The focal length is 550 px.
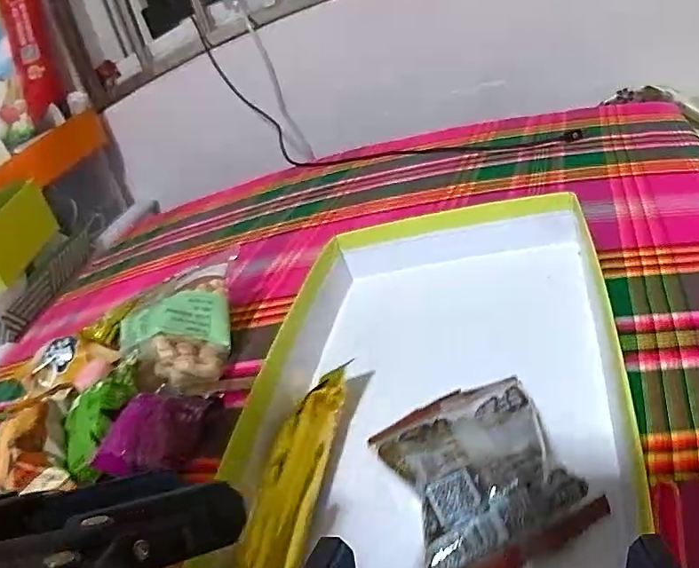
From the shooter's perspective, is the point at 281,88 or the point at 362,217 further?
the point at 281,88

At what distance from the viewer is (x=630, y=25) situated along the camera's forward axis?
608mm

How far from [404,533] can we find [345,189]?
404 mm

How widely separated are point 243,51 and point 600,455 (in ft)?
2.656

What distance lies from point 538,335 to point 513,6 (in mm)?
587

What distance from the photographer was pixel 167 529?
126 mm

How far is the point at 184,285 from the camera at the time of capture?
356 mm

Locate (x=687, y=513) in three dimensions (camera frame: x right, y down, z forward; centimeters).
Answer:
(11.1, 7.4, 14.3)

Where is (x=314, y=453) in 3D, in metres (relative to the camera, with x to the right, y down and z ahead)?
(-0.015, 0.066, 0.208)

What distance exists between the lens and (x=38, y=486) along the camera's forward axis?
0.271 metres

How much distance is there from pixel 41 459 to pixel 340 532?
207mm

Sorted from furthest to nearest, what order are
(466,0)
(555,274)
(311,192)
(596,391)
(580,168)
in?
(466,0) > (311,192) > (580,168) > (555,274) > (596,391)

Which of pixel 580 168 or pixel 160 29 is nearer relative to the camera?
pixel 580 168

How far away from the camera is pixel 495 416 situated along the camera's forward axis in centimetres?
19.2

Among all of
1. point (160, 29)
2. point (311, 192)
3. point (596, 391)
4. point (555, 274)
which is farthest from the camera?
point (160, 29)

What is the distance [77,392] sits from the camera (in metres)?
0.330

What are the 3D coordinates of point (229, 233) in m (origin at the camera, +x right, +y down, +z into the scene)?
(-0.126, -0.055, 0.561)

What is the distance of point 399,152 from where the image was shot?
584 millimetres

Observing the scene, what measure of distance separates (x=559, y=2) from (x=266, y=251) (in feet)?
1.671

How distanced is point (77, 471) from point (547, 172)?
39.6 centimetres

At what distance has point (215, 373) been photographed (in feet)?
1.034

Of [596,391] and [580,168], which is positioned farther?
[580,168]

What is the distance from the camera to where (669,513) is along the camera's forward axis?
0.146 meters
